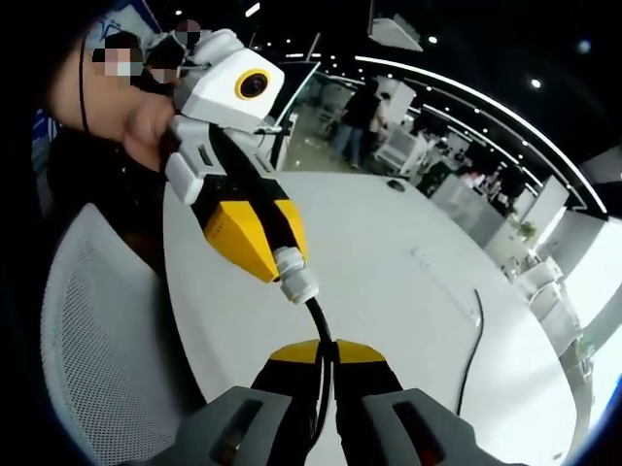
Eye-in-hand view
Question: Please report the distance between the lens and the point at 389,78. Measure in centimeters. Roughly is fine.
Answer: 339 cm

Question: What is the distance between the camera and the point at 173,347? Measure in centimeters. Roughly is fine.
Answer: 20 cm

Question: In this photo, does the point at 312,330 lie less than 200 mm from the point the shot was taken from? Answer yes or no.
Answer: no

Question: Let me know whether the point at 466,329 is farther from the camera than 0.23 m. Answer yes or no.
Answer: yes

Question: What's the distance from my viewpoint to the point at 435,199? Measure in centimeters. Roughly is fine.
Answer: 102 cm

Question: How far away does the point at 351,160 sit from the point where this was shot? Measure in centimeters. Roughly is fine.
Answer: 341 cm

